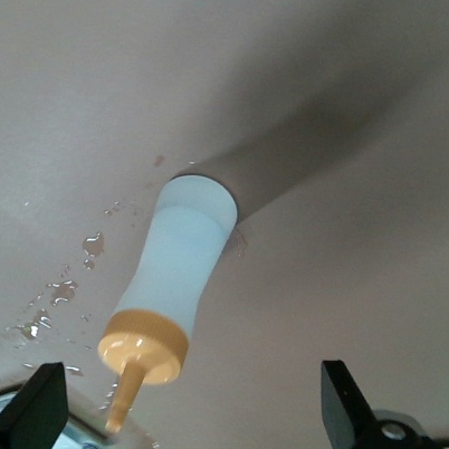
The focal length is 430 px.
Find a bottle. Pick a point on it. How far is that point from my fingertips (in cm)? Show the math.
Where the fingertips would meet: pixel (195, 366), depth ≈ 16.4 cm
Bottle: pixel (147, 333), depth ≈ 25.0 cm
Forward = object depth - fingertip depth = 25.0 - 16.4 = 8.6 cm
Right of the fingertips ≈ -3.3 cm
Down from the fingertips ≈ 1.2 cm
Distance = √(forward² + right² + down²) = √(8.6² + (-3.3)² + 1.2²) = 9.3 cm
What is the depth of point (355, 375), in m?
0.50
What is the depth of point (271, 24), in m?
0.28
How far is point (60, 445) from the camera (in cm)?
70.5
